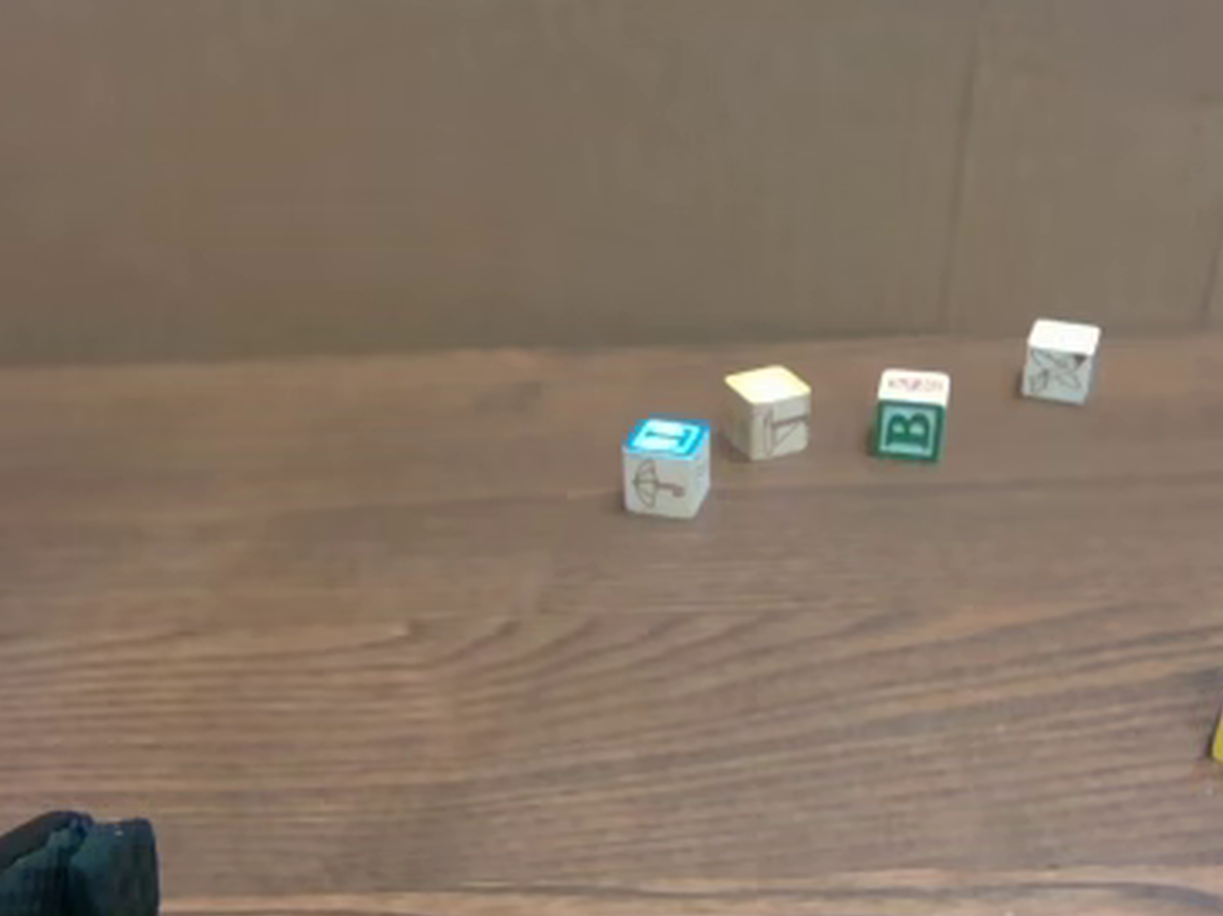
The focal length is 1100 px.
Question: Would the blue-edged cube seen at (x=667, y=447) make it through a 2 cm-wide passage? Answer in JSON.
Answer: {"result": false}

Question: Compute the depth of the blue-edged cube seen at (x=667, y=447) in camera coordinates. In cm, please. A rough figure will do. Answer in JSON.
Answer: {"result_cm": 45}

